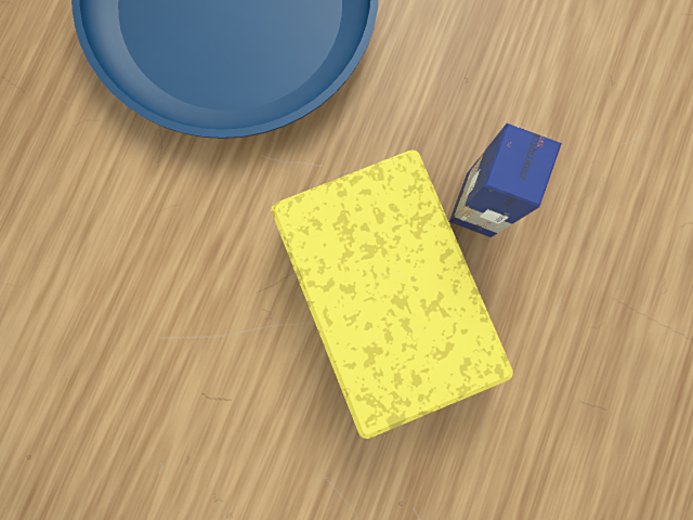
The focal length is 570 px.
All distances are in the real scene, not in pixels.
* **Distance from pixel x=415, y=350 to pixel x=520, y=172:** 8.3 centimeters
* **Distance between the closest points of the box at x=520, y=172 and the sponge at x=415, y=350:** 0.8 centimeters
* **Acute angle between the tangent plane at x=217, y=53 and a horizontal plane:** 0°
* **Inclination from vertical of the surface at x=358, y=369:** 90°
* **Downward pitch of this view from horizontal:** 83°
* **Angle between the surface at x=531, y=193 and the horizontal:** 0°
